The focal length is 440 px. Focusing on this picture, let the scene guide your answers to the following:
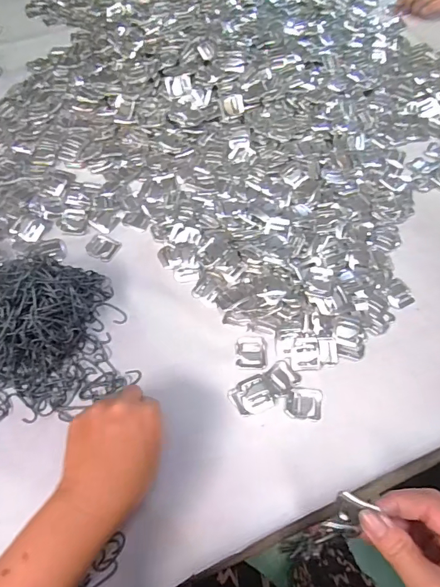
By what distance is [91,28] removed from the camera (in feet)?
2.567

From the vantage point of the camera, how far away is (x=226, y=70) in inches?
25.32

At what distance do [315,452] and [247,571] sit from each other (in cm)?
26.5

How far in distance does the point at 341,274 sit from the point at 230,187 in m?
0.193

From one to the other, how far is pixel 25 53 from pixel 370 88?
1.938 ft

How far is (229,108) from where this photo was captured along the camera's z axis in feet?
2.040

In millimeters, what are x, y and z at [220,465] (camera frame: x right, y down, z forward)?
(1, 159, 404)

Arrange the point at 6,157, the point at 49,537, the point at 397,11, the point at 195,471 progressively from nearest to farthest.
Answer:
the point at 49,537
the point at 195,471
the point at 6,157
the point at 397,11

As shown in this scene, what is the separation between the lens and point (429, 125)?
641 millimetres

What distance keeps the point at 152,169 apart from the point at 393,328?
372mm

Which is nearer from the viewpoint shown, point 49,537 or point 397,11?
point 49,537

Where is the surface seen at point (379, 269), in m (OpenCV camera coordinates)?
(0.187, -0.028, 0.514)

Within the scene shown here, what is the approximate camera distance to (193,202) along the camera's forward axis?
56.4 cm

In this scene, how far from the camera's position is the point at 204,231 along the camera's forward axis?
534 millimetres

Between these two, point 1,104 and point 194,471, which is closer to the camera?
point 194,471

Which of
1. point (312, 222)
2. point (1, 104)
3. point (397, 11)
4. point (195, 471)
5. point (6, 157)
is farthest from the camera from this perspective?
point (397, 11)

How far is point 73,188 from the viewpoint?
1.887ft

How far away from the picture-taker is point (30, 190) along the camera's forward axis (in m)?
0.576

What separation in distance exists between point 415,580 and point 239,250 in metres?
0.345

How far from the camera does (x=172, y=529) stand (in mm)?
377

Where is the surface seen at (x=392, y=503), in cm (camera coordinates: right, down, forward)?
(11.5, 14.0, 29.2)

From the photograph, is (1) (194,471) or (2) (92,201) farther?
(2) (92,201)

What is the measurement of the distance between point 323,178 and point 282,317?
0.210 m
